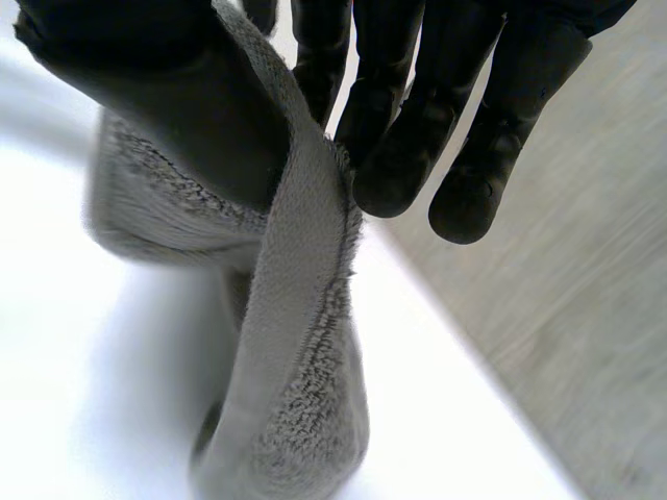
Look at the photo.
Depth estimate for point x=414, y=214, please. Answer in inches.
It's roughly 33.9 in from the lens.
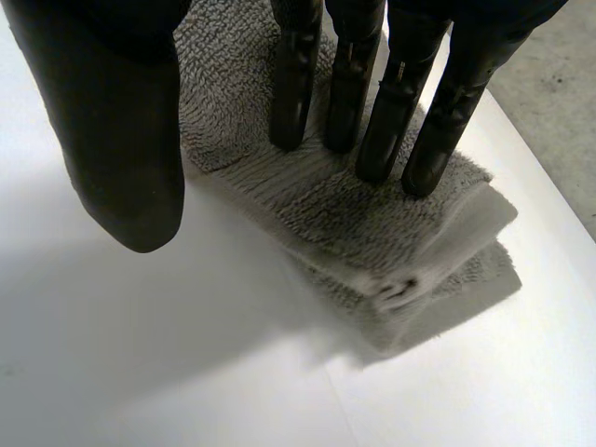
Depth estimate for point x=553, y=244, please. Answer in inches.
It's roughly 15.2 in from the lens.
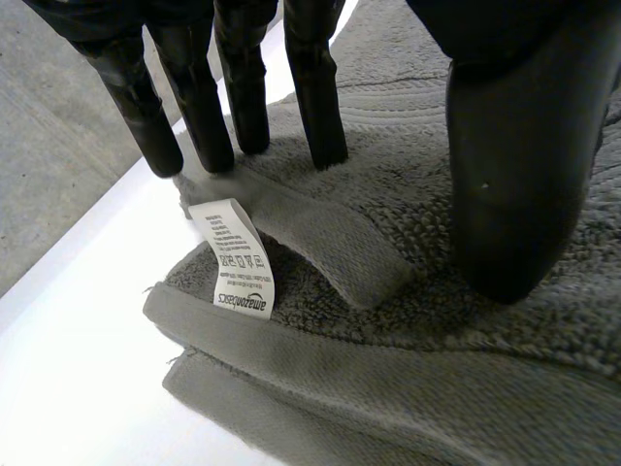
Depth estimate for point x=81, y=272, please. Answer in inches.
It's roughly 14.5 in from the lens.
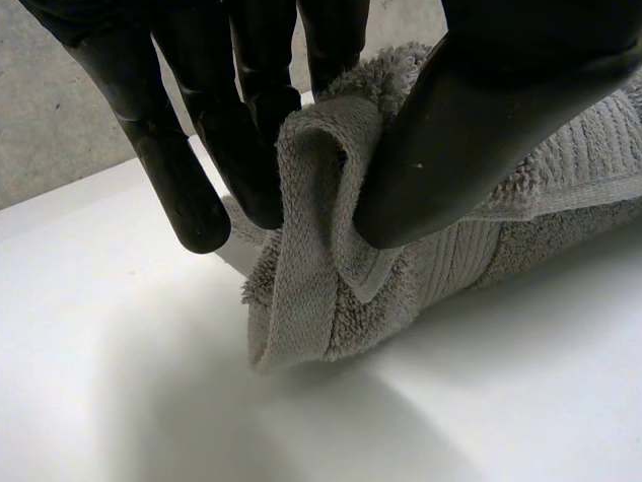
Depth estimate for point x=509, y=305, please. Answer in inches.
It's roughly 7.0 in from the lens.
